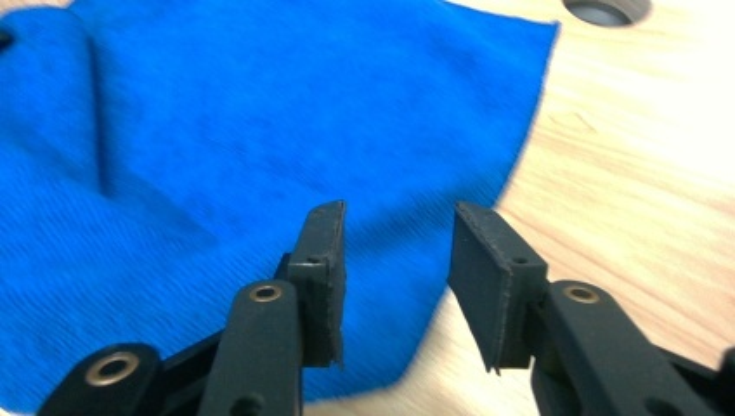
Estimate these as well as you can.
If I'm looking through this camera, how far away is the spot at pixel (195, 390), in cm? Approx. 6.0 centimeters.
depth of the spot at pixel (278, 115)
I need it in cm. Approx. 19.1 centimeters.
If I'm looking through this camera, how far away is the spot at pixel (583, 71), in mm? Approx. 196 millimeters.
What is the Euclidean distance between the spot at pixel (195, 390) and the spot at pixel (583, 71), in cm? Approx. 22.0 centimeters.
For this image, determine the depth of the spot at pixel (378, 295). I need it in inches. Approx. 5.8 inches.
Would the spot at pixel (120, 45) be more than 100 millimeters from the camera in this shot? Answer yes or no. Yes.
